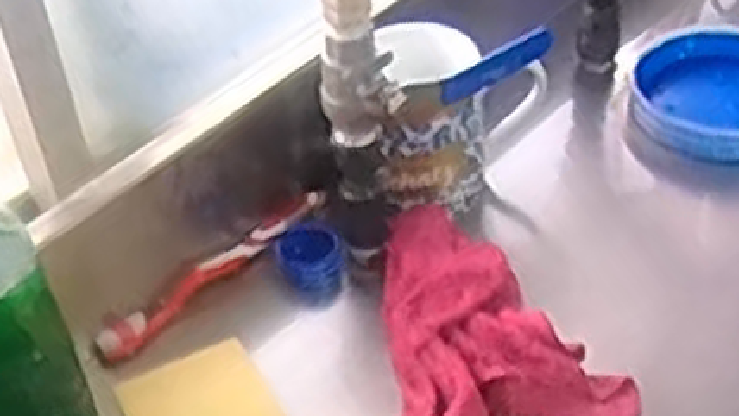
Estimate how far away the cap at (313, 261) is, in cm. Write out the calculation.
Endpoints: (315, 221), (315, 301)
Actual span ≈ 5.1 cm
Span in pixels = 301 - 221 = 80 px
Focal length ≈ 1220 px
Depth = focal length · actual span / span in pixels = 1220 · 5.1 / 80 = 77.8 cm
